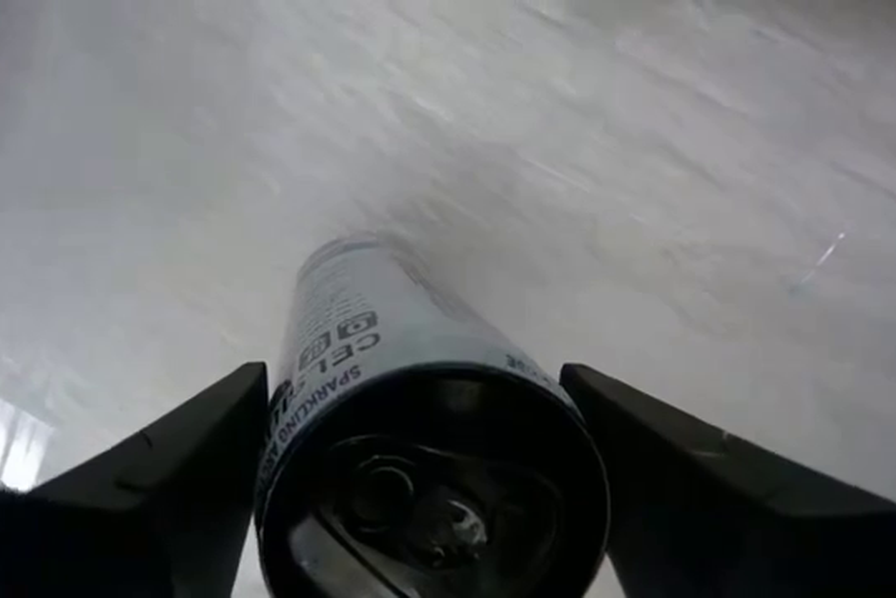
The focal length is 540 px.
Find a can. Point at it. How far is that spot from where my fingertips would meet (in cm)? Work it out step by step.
Where the fingertips would meet: at (425, 390), depth ≈ 10.9 cm
Can: at (433, 495), depth ≈ 8.3 cm
Forward = object depth - fingertip depth = 8.3 - 10.9 = -2.6 cm
Right of the fingertips ≈ -0.1 cm
Down from the fingertips ≈ 1.2 cm
Distance = sqrt(forward^2 + right^2 + down^2) = sqrt((-2.6)^2 + (-0.1)^2 + 1.2^2) = 2.9 cm
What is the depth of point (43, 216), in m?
0.263
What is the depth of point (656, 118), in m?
0.202
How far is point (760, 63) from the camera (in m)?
0.192
